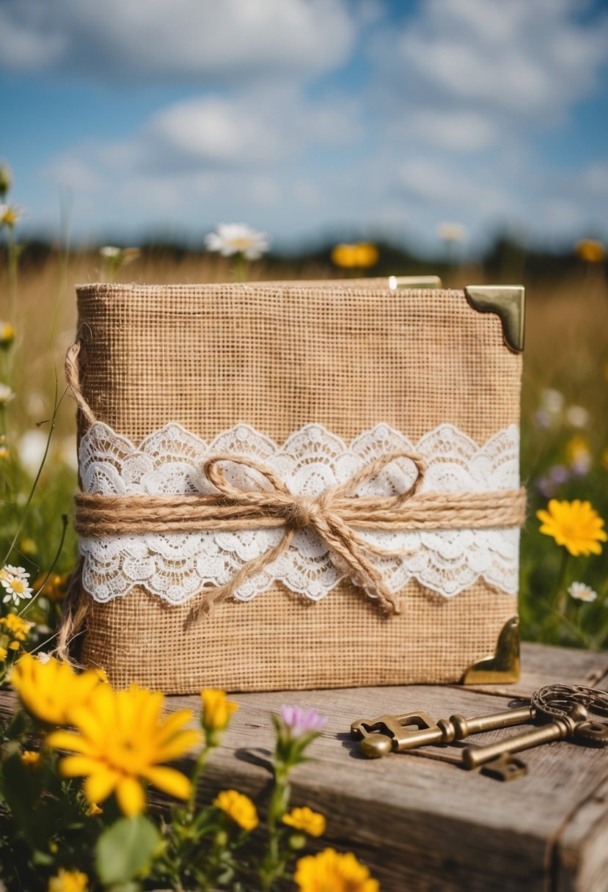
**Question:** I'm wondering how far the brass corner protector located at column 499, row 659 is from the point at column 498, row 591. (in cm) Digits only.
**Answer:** 3.3

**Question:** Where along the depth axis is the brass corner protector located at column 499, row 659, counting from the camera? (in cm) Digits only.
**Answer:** 55.2

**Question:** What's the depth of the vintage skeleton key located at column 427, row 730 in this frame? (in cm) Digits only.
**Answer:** 47.6

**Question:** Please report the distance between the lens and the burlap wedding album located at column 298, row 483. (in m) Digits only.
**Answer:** 0.522

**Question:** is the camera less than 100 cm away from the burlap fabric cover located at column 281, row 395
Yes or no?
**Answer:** Yes.

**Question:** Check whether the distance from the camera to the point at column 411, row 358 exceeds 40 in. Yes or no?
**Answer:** No.

